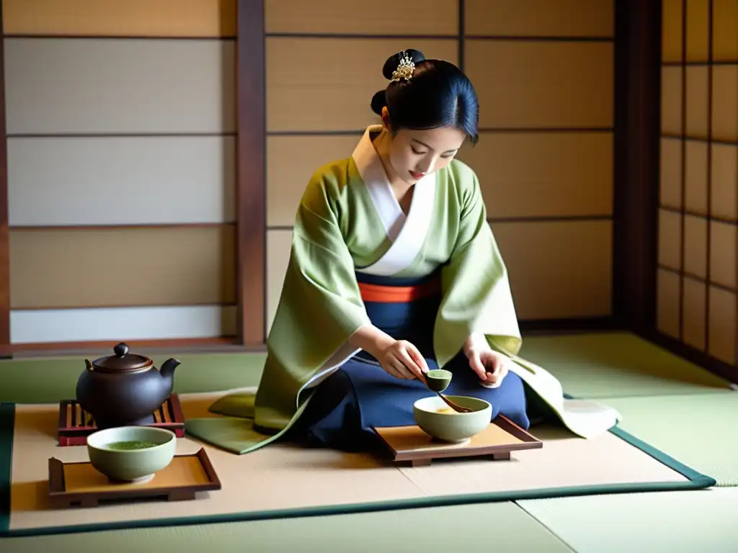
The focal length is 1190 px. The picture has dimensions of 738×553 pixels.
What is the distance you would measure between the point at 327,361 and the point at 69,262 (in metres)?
2.04

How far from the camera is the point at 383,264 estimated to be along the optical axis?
3.84 metres

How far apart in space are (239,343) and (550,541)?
272 cm

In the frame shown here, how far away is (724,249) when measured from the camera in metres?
4.96

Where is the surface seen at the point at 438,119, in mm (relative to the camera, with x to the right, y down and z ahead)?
(201, -453, 3449)

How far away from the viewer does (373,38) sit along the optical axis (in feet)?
17.7

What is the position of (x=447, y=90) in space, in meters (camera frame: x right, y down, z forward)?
(0.23, -0.54, 3.46)

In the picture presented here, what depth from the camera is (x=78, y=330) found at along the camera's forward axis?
535 cm

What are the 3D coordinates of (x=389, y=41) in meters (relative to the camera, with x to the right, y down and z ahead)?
(0.09, -1.07, 5.43)

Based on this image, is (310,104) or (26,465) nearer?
(26,465)

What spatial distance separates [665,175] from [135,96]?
8.00 feet

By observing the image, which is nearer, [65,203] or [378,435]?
[378,435]

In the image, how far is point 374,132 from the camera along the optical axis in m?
3.89

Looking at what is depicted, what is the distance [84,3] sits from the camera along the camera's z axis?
5160mm

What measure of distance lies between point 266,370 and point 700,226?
2.25 m

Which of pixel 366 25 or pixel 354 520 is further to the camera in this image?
pixel 366 25

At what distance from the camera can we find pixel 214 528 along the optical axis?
295 cm

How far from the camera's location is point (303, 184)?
5.41 m

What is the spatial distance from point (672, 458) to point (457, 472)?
678mm

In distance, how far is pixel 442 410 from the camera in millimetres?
3582

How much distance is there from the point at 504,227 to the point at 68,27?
2196 mm
